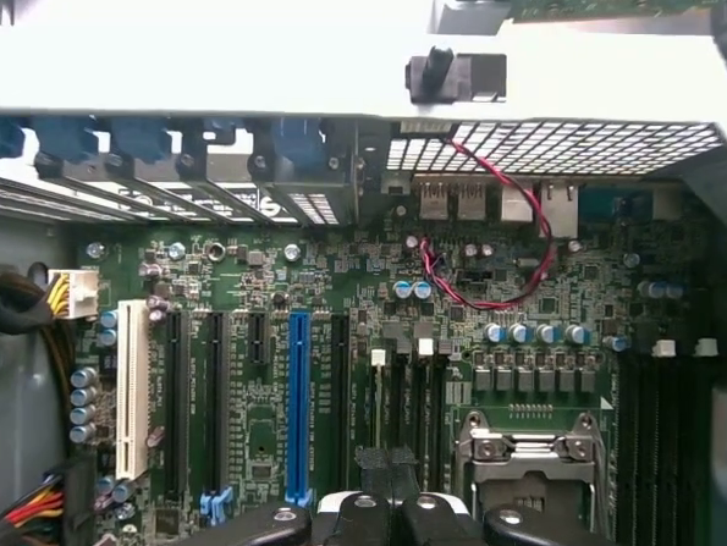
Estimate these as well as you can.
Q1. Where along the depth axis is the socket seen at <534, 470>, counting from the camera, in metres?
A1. 0.24

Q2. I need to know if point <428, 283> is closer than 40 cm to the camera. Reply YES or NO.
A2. YES

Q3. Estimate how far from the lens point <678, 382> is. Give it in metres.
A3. 0.24

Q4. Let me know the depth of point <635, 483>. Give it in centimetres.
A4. 24

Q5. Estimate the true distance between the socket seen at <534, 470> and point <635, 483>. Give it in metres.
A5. 0.05

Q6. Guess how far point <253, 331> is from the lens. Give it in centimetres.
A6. 23

